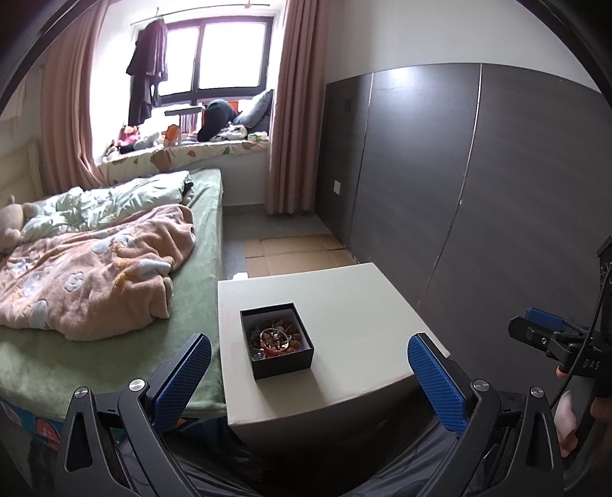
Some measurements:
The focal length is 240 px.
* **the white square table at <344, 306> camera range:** 53.5 cm
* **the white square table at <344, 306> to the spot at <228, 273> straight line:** 95.4 cm
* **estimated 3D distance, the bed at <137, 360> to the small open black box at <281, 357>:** 29.1 cm
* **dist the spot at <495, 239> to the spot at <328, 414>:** 69.5 cm
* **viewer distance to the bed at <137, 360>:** 34.1 cm
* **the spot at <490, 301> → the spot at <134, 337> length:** 100.0 cm
